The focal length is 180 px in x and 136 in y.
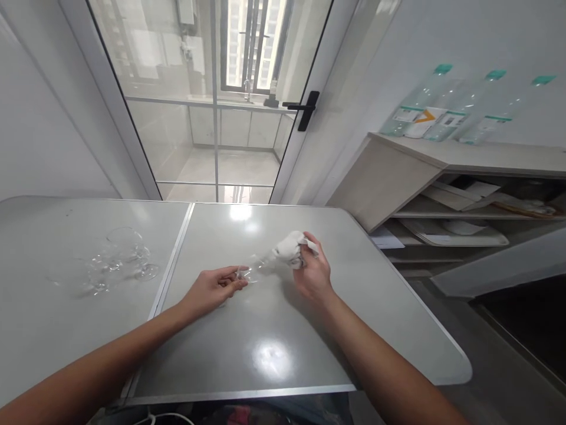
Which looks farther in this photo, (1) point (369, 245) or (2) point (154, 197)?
(2) point (154, 197)

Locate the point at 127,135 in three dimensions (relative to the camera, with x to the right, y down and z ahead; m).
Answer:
(-0.643, -0.427, 0.651)

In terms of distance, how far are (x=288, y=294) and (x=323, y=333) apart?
102 mm

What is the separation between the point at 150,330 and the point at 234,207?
2.747 metres

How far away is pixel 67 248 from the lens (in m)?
0.357

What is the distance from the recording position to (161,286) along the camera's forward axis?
37.2 cm

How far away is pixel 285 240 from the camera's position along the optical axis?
1.337 feet

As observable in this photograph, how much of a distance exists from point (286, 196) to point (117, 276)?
0.930 metres

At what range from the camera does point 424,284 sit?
1458mm

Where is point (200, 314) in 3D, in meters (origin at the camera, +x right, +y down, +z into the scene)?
(-0.145, 0.239, 0.298)

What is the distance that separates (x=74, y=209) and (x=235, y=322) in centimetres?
66.8

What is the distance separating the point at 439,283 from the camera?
1412 millimetres

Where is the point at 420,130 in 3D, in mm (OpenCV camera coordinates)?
(423, -344, 678)

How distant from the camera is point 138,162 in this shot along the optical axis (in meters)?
0.747

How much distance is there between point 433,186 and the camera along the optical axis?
807 millimetres

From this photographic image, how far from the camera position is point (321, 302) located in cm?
35.6

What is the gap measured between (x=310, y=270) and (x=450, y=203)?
0.700 meters

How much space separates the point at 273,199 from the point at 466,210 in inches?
31.77

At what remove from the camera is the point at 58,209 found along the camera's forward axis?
17.65 inches
